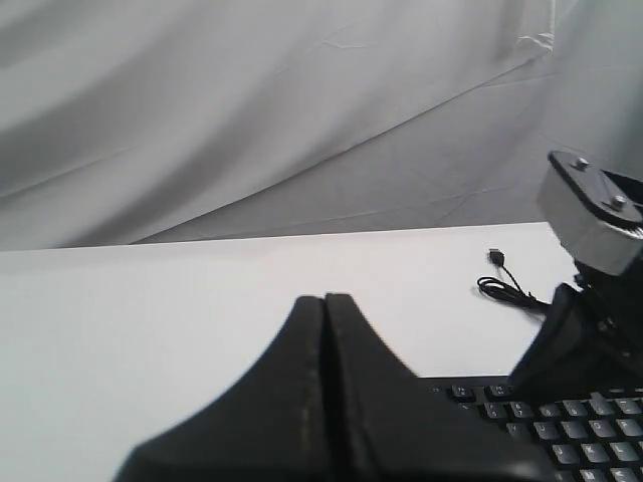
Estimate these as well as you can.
The gap between the jaw tips and the keyboard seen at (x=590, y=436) is about twenty centimetres.
